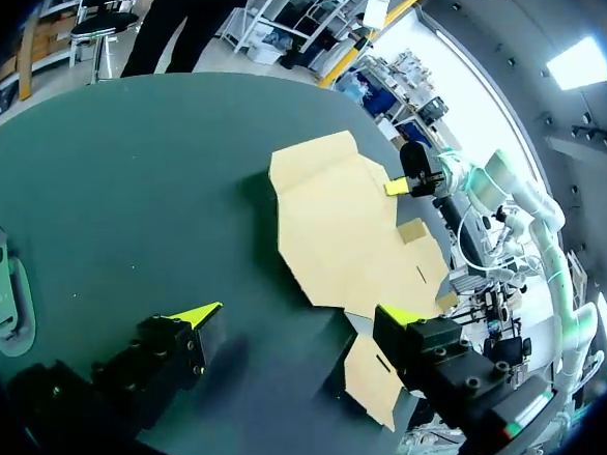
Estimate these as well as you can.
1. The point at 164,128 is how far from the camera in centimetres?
20.1
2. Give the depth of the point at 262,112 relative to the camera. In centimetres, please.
32.5
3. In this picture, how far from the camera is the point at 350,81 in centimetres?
313.9
